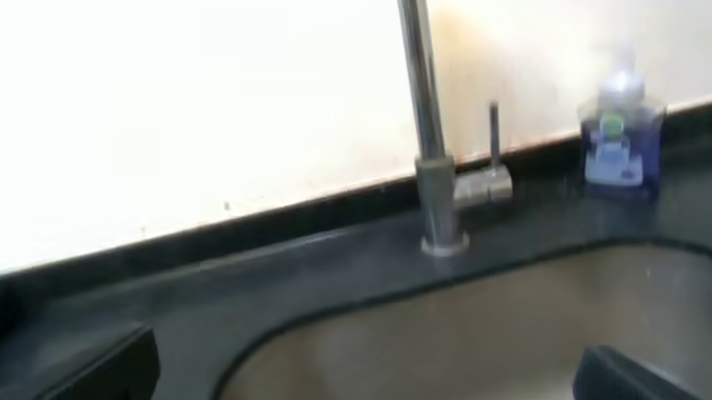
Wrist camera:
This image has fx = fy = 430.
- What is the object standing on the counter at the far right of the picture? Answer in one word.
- Bottle
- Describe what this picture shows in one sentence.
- A blurry view of a metal sink set in a dark countertop, with a tall chrome faucet, a bottle of purple-blue soap to its right, and two dark gripper fingers at the bottom edge.
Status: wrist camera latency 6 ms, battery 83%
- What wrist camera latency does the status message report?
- The wrist camera latency is 6 ms.
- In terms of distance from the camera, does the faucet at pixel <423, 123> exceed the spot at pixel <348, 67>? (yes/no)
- no
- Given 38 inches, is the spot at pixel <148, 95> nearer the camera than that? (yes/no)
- yes
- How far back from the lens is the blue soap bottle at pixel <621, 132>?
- ~16.0 inches
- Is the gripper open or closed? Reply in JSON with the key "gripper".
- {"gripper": "open"}
